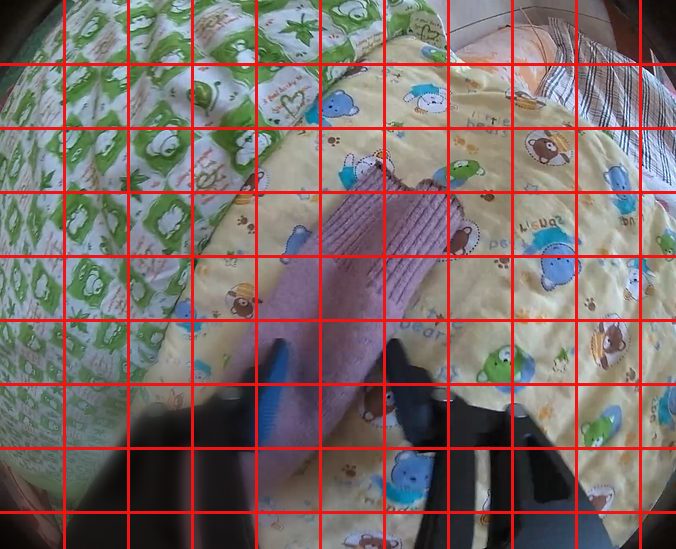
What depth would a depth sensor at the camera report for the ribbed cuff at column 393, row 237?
roughly 13.2 centimetres
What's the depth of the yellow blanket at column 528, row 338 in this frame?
roughly 10.6 centimetres
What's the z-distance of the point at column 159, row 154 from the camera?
roughly 14.8 centimetres
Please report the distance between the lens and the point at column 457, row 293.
roughly 13.3 centimetres
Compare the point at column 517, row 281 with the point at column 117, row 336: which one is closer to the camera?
the point at column 517, row 281
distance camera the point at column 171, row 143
roughly 14.8 centimetres
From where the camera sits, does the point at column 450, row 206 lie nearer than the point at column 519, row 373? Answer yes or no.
no
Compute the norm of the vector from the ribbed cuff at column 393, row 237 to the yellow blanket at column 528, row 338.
roughly 9.2 centimetres
